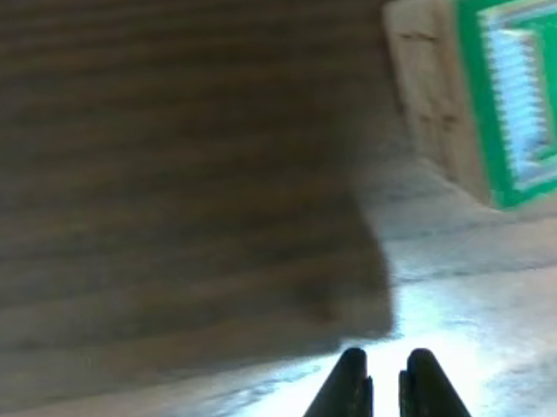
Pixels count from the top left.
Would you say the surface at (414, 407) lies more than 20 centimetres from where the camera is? no
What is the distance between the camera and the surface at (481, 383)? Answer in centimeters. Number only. 11.0
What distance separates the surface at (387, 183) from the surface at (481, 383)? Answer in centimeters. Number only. 4.8
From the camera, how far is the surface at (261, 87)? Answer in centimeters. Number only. 9.0
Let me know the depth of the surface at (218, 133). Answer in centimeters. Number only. 9.2
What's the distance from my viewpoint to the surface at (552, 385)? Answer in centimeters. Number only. 11.2
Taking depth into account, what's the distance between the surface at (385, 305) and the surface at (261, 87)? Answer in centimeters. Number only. 4.5
